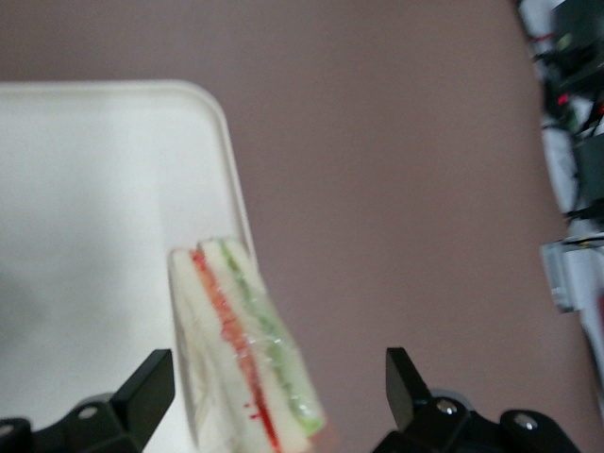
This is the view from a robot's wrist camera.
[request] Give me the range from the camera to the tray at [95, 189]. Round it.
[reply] Roughly 24 cm from the viewpoint.
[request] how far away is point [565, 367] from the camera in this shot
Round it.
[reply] I'd estimate 38 cm.
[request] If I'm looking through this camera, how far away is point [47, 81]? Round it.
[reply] Roughly 24 cm.
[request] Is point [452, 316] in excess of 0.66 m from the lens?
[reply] nope
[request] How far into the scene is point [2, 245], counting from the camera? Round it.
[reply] That's 21 cm.
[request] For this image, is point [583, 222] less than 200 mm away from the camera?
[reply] nope
